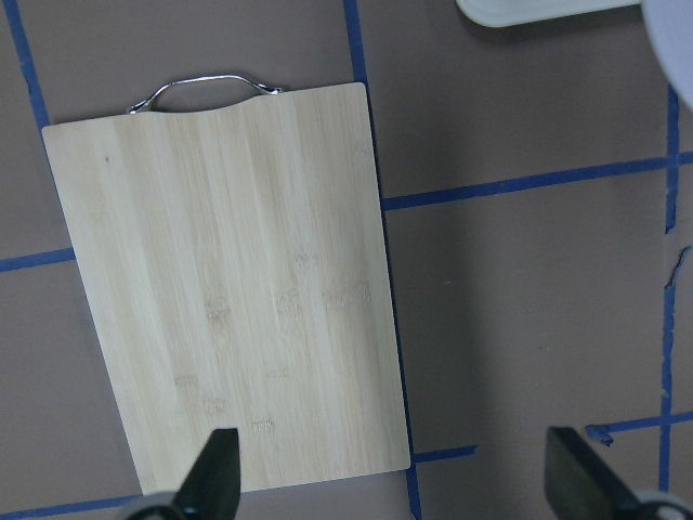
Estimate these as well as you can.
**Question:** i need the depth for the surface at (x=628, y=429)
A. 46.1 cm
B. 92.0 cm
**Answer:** A.

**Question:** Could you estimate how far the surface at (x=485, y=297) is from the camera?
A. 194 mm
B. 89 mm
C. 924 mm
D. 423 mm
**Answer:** D.

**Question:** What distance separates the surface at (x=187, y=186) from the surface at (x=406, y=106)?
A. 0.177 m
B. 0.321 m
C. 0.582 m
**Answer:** A.

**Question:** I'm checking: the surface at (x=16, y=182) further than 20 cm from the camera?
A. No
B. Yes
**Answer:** B.

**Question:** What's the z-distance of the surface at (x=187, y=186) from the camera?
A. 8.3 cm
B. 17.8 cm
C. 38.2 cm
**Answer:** C.

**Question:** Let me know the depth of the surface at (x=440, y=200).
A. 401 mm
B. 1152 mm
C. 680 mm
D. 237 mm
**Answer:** A.

